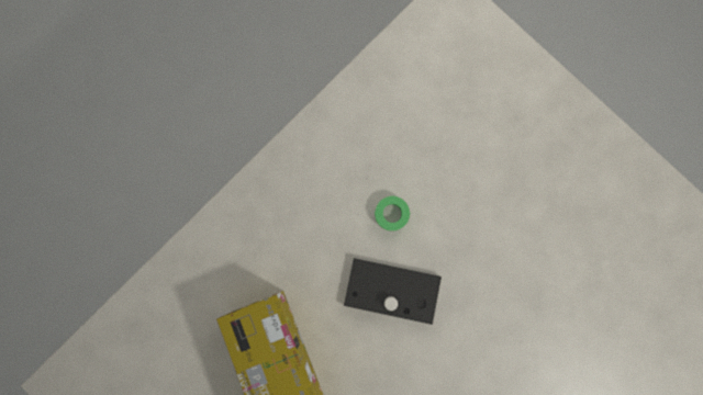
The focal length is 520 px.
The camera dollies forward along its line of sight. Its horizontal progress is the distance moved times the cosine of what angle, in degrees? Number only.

84

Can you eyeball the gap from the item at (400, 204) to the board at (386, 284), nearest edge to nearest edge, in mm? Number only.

57

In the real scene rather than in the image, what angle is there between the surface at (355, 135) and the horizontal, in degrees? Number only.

0

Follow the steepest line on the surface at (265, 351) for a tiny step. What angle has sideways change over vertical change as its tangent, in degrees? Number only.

90

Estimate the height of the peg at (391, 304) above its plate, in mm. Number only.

17

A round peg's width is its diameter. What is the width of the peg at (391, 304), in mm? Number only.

21

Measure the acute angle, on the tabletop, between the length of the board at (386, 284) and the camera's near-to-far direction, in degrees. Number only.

78

